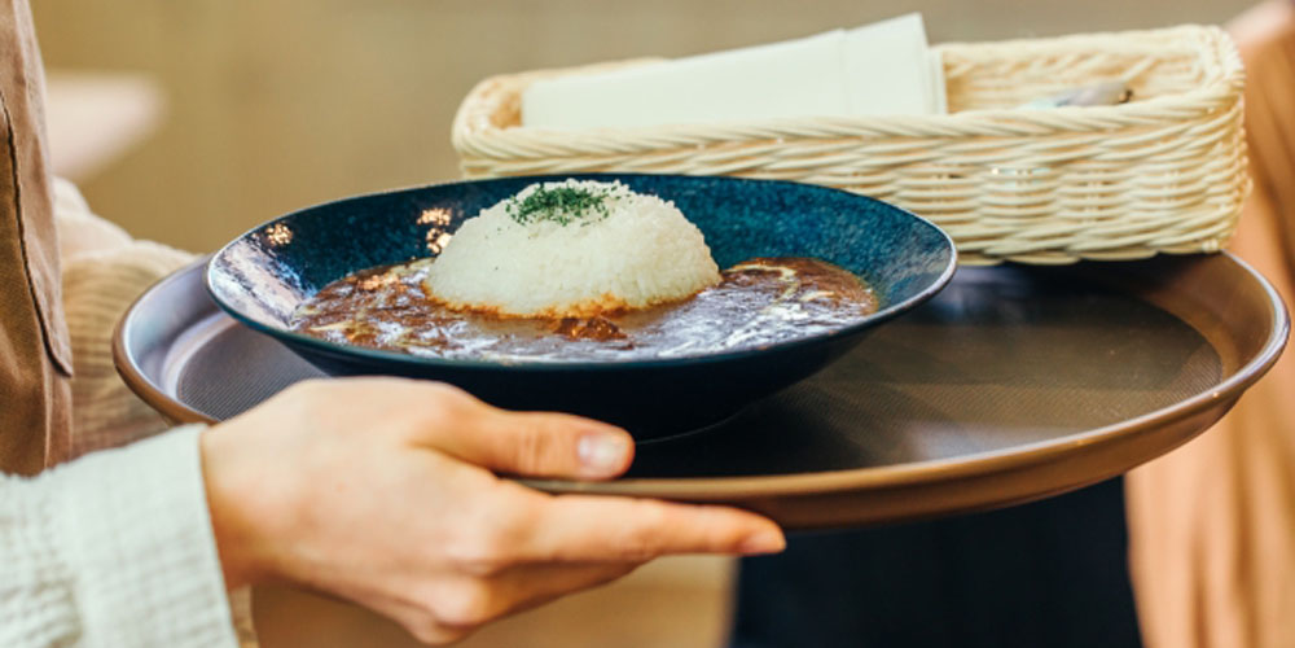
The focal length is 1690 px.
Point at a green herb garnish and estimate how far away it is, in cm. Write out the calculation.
Position in the image: (560, 205)
Edge pixels: (505, 208), (606, 202)
Size in the image = sqrt((606 - 505)**2 + (208 - 202)**2) = 101 px
True size ~ 3.3 cm
Distance from the camera = focal length * true size / size in the image = 1690 * 3.3 / 101 = 55.2 cm
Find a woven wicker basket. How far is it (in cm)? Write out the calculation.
Position in the image: (965, 149)
Edge pixels: (453, 143), (1243, 149)
Size in the image = sqrt((1243 - 453)**2 + (149 - 143)**2) = 790 px
True size ~ 27.4 cm
Distance from the camera = focal length * true size / size in the image = 1690 * 27.4 / 790 = 58.6 cm
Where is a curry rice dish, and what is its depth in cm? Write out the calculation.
Position in the image: (582, 289)
Edge pixels: (297, 310), (861, 284)
Size in the image = sqrt((861 - 297)**2 + (310 - 284)**2) = 565 px
True size ~ 17.2 cm
Distance from the camera = focal length * true size / size in the image = 1690 * 17.2 / 565 = 51.4 cm
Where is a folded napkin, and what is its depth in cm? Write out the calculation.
Position in the image: (755, 83)
Edge pixels: (522, 106), (938, 64)
Size in the image = sqrt((938 - 522)**2 + (106 - 64)**2) = 418 px
True size ~ 16.5 cm
Distance from the camera = focal length * true size / size in the image = 1690 * 16.5 / 418 = 66.7 cm
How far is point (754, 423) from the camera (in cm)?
48.6
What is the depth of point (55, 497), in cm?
42.7
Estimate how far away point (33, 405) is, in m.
0.53
